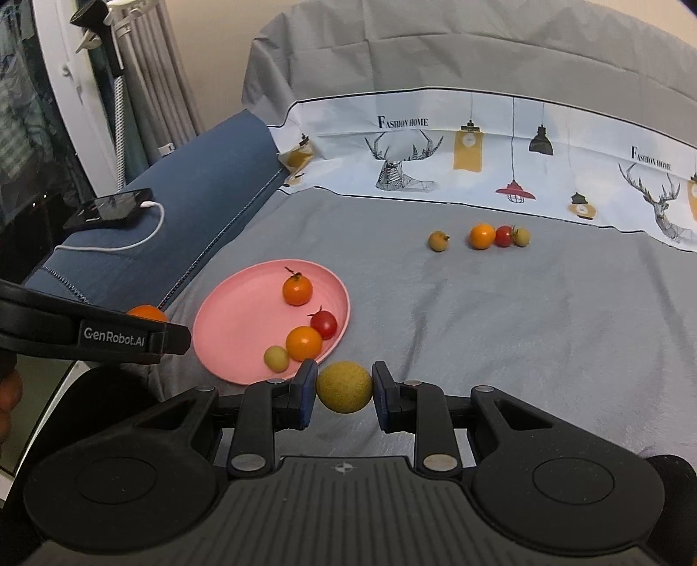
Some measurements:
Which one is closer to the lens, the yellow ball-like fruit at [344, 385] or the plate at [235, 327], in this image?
The yellow ball-like fruit

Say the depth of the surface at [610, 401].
About 24.6 centimeters

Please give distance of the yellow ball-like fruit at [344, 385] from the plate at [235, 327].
About 30.3 centimeters

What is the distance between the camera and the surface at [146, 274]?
About 37.3 centimeters

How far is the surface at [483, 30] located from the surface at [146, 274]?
About 74.3 centimeters

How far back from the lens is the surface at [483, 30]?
About 45.3 centimeters

